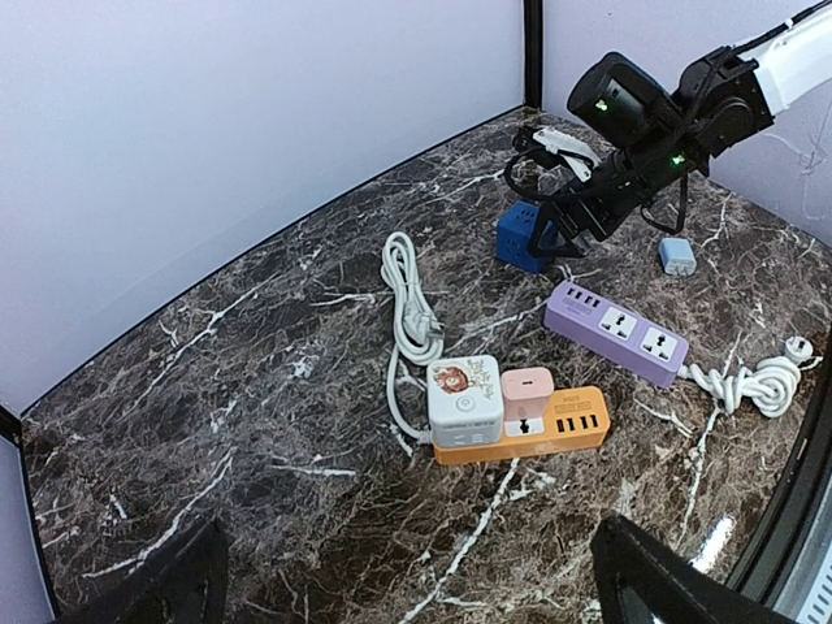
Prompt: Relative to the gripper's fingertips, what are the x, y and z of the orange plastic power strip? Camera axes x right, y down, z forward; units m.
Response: [0.148, 0.038, 0.272]

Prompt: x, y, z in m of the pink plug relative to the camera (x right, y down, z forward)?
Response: [0.098, 0.058, 0.346]

